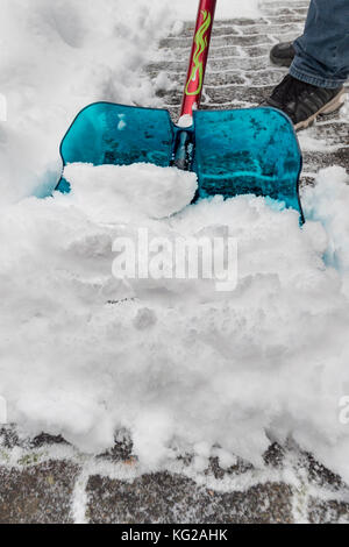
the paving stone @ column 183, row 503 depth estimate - 25.3 inches
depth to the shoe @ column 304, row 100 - 49.0 inches
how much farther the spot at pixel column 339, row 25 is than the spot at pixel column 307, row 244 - 14.5 inches
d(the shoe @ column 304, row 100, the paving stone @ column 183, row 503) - 37.0 inches
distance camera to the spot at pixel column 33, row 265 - 30.1 inches
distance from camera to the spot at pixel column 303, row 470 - 26.4 inches
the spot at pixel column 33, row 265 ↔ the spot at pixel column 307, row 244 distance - 16.0 inches
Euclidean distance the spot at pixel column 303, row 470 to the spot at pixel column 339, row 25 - 38.1 inches
